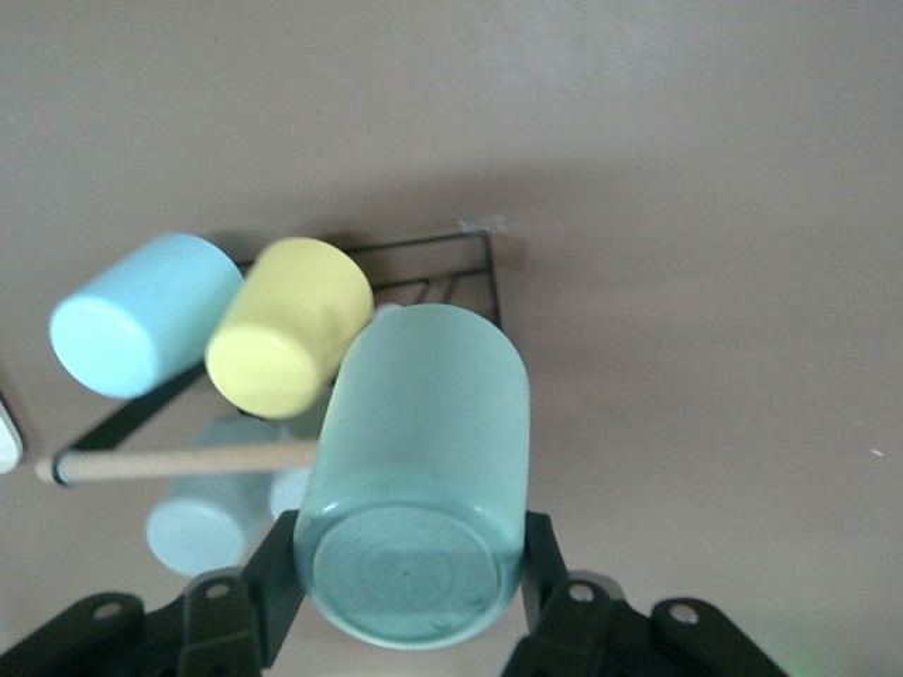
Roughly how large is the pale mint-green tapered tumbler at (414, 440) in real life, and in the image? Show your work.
Real size: about 10.2 cm
Endpoints: (403, 648), (422, 305)
Size in the image = sqrt((422 - 403)^2 + (648 - 305)^2) = 344 px
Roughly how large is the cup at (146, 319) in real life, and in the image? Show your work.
Real size: about 10.2 cm
Endpoints: (67, 372), (232, 262)
Size in the image = sqrt((232 - 67)^2 + (372 - 262)^2) = 198 px
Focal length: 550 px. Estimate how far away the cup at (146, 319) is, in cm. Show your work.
Depth = focal length * real size / size in the image = 550 * 10.2 / 198 = 28.3 cm
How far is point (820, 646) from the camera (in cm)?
51.3
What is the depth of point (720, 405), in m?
0.423
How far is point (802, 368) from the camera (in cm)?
40.4
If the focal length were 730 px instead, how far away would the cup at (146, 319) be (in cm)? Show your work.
Depth = focal length * real size / size in the image = 730 * 10.2 / 198 = 37.6 cm
